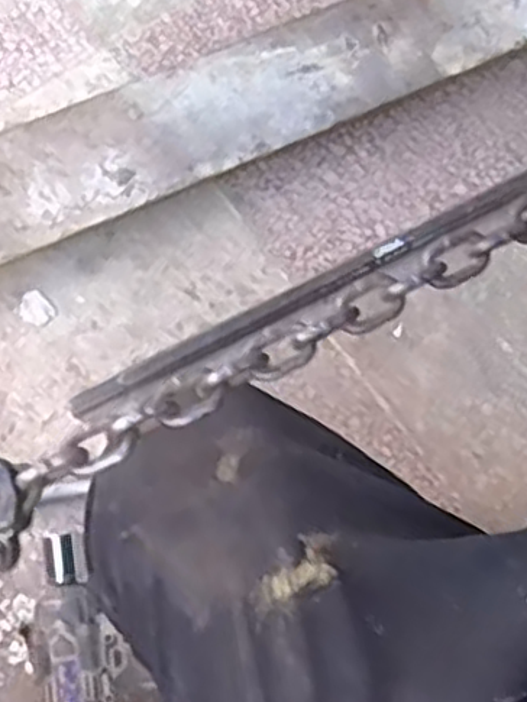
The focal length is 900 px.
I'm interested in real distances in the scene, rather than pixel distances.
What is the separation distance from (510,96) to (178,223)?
0.406 metres

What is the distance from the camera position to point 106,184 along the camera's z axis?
2.971 feet

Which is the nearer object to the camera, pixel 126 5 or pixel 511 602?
pixel 511 602

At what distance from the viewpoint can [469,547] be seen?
0.534 m

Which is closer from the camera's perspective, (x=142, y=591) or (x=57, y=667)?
(x=142, y=591)

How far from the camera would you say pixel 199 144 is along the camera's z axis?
0.915 metres

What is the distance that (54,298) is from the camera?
0.936 meters

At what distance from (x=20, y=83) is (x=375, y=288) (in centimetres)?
79.0

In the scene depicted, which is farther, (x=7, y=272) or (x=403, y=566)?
(x=7, y=272)

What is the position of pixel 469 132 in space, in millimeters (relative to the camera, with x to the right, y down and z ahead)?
(232, -246, 988)

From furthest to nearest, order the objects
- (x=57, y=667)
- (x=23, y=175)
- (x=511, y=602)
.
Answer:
(x=23, y=175)
(x=57, y=667)
(x=511, y=602)

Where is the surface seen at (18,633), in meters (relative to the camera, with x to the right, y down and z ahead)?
(-0.220, 0.252, 0.857)

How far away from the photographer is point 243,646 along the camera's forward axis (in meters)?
0.506

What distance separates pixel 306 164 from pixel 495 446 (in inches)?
14.32

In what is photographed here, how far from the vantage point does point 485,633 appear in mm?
491

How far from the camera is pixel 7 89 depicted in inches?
39.84

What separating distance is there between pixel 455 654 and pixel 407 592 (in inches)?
1.62

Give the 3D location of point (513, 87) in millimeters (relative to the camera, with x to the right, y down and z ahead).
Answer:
(288, -303, 1003)

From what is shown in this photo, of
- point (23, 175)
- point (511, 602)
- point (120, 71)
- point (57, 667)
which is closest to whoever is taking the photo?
point (511, 602)

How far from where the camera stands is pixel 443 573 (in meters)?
0.519

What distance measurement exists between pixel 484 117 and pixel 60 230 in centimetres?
48.2

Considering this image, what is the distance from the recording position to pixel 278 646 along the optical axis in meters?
0.497

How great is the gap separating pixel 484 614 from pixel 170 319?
0.513 metres
